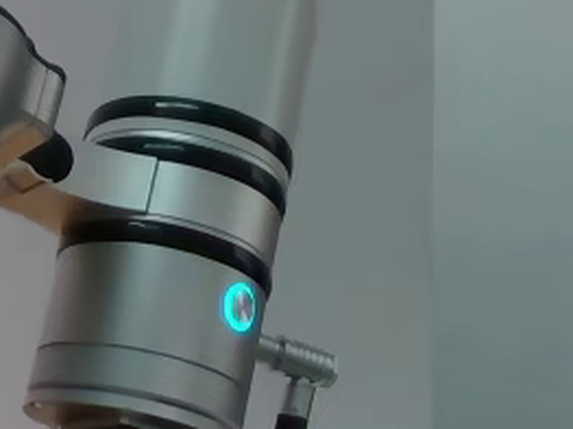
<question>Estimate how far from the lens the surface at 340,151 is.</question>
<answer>87.8 centimeters</answer>
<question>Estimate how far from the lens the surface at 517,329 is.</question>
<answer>274.7 centimeters</answer>
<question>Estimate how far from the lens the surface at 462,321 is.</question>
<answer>276.1 centimeters</answer>
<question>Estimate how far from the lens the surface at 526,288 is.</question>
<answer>275.0 centimeters</answer>
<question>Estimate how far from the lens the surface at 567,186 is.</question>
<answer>275.0 centimeters</answer>
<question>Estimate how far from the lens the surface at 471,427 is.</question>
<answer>275.0 centimeters</answer>
